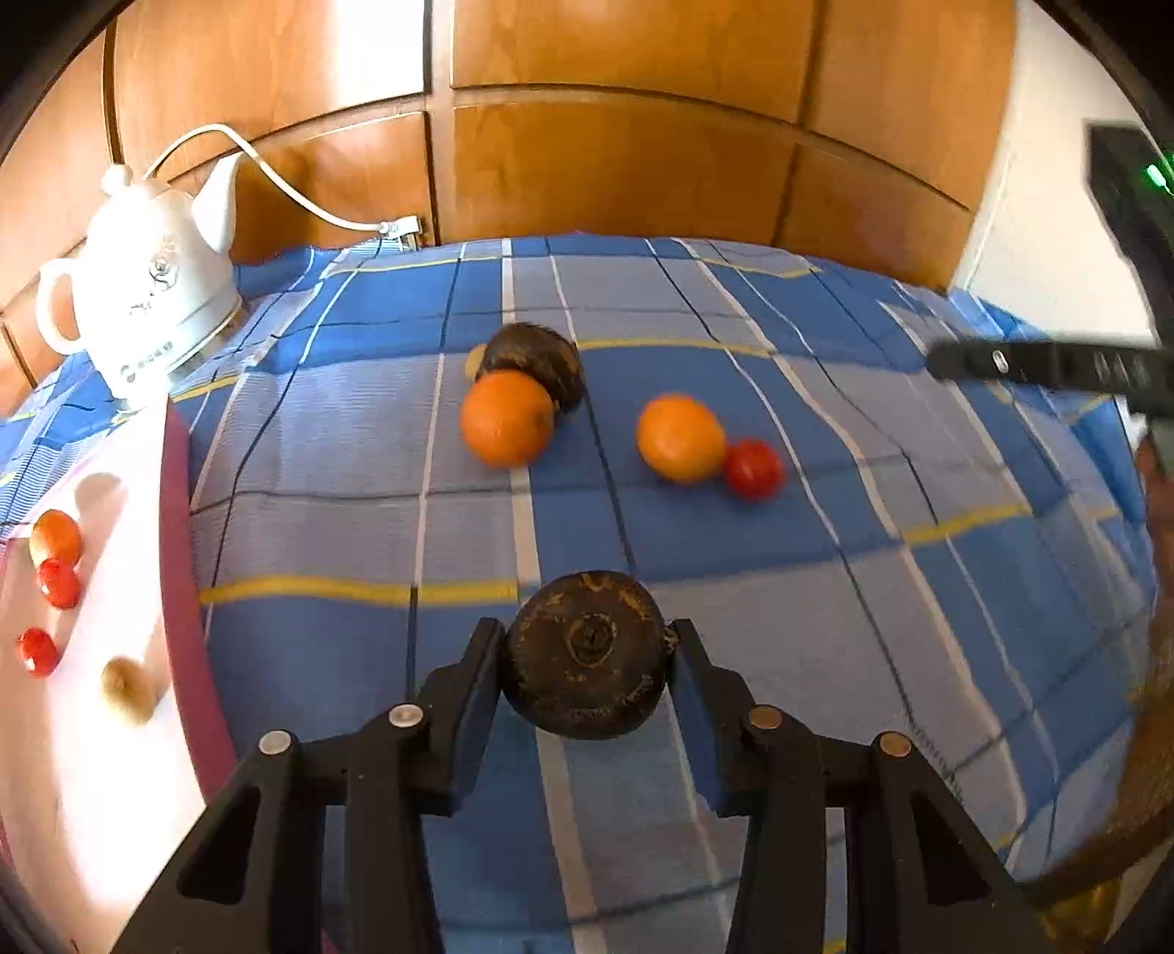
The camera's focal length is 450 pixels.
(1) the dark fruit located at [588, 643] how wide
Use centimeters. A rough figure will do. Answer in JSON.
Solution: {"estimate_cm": 4}
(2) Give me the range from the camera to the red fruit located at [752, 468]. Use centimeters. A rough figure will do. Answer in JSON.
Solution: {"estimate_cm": 18}
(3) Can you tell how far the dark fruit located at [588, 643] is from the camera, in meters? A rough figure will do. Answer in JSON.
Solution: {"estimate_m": 0.10}
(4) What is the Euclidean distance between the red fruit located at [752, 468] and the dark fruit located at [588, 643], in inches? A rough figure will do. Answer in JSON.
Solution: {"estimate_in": 4}
